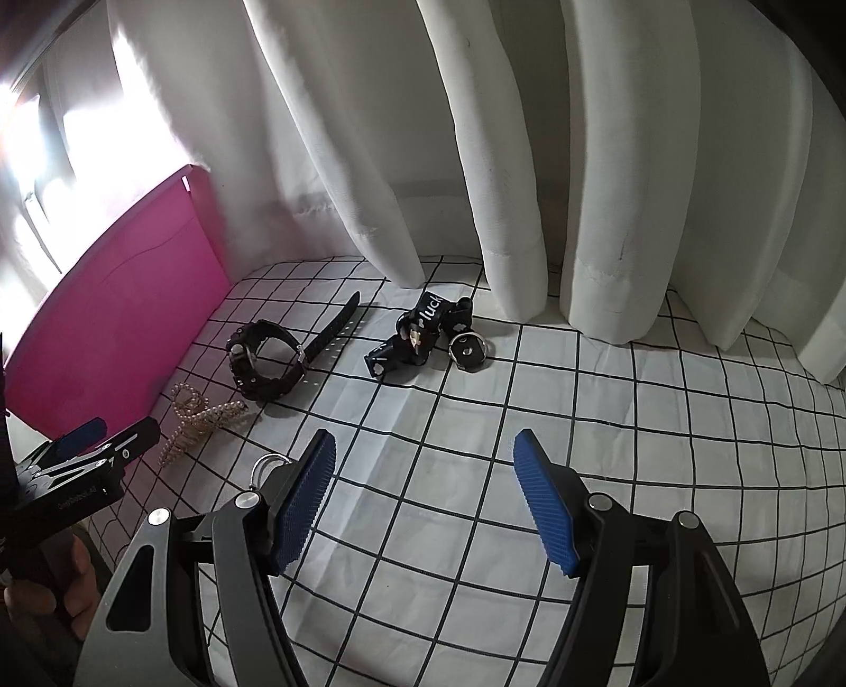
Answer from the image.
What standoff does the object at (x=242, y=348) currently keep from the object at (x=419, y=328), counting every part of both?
about 39mm
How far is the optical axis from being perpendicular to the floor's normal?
about 48°
